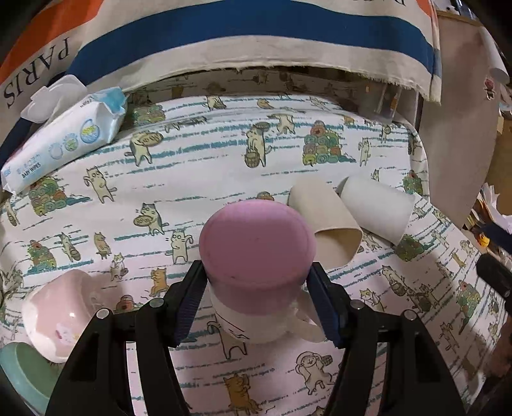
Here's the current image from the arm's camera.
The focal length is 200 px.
The real-world width of the pink cup near (256, 246) is close to 64 millimetres.
Of the beige square cup near (338, 234) and the pink cup near (256, 246), the one farther from the camera is the beige square cup.
Straight-line distance, the cat-print cloth near (123, 214) to the beige square cup near (338, 234): 278 millimetres.
